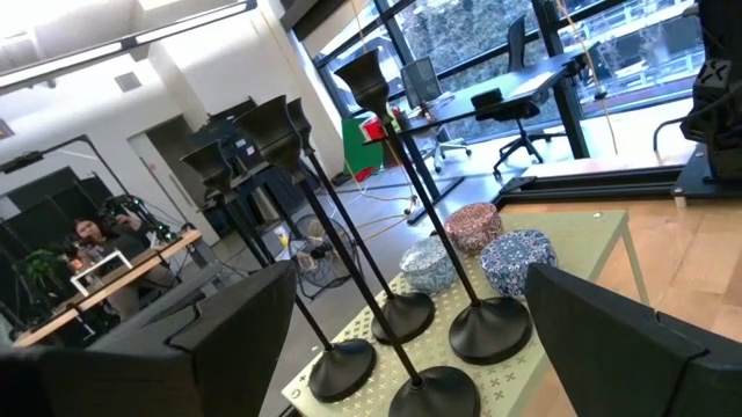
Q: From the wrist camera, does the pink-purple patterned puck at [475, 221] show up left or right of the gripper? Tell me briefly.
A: In this image, the pink-purple patterned puck at [475, 221] sits on the gripper's right.
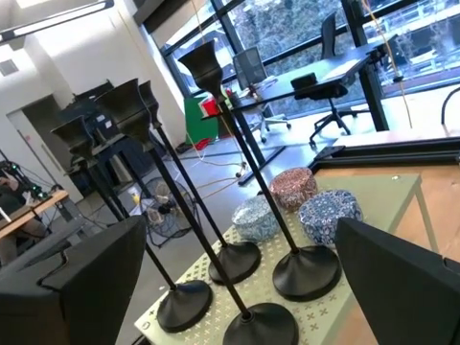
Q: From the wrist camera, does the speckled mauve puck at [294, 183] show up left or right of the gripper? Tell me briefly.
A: In this image, the speckled mauve puck at [294, 183] sits on the gripper's right.
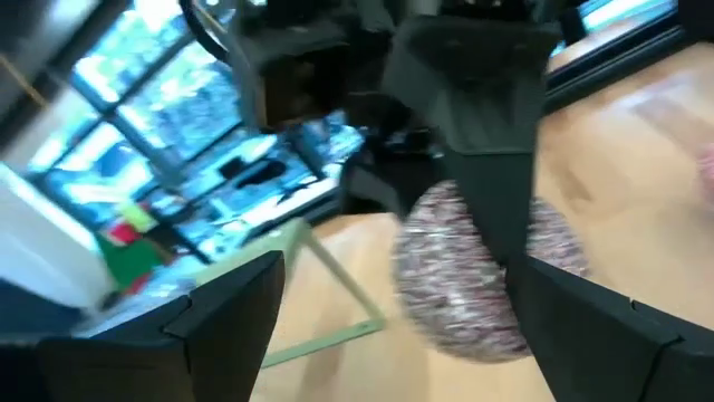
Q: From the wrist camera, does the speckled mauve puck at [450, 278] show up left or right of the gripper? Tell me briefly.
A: In this image, the speckled mauve puck at [450, 278] sits on the gripper's right.
